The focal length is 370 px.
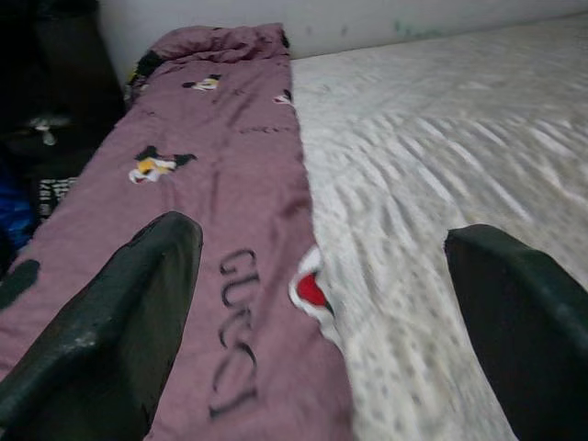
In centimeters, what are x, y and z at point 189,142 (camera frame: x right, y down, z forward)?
(-20.6, -14.7, 73.9)

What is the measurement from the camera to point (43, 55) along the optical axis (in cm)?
90.4

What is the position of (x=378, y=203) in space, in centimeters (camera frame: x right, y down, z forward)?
(11.7, -1.9, 52.1)

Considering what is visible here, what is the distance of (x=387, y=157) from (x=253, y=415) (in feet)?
1.55

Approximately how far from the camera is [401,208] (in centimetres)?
50.3

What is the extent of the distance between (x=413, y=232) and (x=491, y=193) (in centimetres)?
13.7

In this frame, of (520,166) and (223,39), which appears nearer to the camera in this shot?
(520,166)

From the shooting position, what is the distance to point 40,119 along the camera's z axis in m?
0.99

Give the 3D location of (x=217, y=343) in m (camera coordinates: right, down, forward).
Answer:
(-0.066, 0.109, 0.324)

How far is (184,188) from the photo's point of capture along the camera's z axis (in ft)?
1.94

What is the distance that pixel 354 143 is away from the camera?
0.68 m

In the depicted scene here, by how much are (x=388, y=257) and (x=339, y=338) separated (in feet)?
0.42

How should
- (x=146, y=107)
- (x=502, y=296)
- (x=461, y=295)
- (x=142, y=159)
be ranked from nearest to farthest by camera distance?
(x=502, y=296) → (x=461, y=295) → (x=142, y=159) → (x=146, y=107)

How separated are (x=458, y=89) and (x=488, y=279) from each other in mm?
878

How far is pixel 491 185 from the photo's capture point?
1.702 ft

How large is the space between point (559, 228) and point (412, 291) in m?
0.20

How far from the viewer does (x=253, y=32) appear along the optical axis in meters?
1.18

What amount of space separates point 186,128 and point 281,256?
0.52 meters

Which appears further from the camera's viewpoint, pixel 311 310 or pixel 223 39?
pixel 223 39

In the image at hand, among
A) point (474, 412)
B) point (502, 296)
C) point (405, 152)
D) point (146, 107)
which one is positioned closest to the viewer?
point (502, 296)

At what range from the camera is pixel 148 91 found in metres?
1.07

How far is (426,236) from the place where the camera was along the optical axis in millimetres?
450

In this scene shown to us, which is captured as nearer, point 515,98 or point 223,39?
point 515,98
